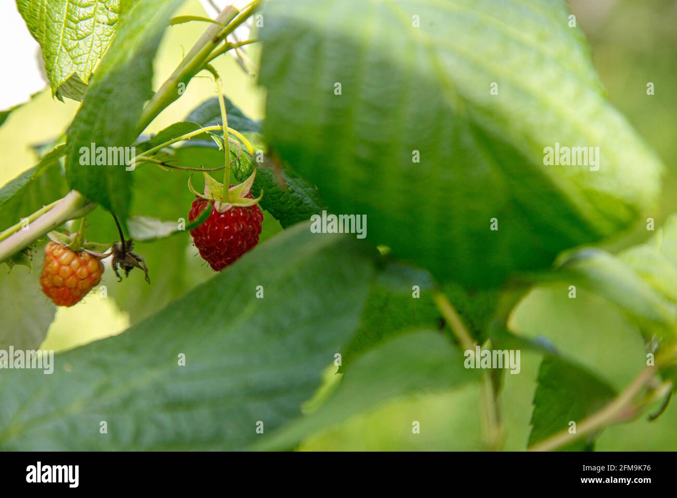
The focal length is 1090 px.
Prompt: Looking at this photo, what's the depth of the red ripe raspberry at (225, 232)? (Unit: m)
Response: Roughly 0.271 m.

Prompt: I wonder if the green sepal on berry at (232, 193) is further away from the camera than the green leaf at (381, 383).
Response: Yes.

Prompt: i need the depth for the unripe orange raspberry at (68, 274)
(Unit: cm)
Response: Roughly 27.6 cm.

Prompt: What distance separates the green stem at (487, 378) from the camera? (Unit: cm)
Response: Roughly 21.9 cm.

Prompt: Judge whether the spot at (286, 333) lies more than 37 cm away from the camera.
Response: No.

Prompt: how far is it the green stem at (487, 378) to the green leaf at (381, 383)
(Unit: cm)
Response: Roughly 3.3 cm.

